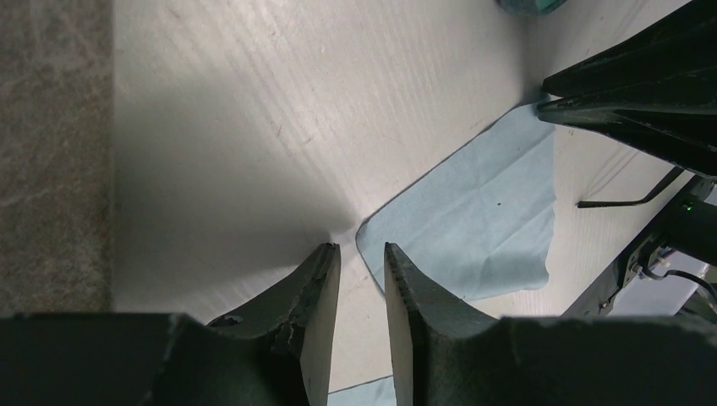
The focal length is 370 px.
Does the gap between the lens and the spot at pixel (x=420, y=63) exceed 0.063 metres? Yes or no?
Yes
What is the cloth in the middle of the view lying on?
It is lying on a pale surface that looks like light wood.
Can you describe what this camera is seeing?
The camera looks down at a pale wooden-looking surface with a light blue cloth lying on it, and part of another piece of similar cloth at the bottom edge. The gripper's two fingers are at the bottom, and another set of dark gripper-like fingers reaches in from the upper right, touching a corner of the cloth. A brown speckled strip runs down the left side, and some dark equipment and cables are at the right.
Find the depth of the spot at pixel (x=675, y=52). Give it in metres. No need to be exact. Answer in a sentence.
Measured from the camera, the spot at pixel (x=675, y=52) is 0.13 metres away.
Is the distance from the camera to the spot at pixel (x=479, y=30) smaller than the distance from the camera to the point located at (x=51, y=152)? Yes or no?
No
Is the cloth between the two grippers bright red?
No, it's light blue.
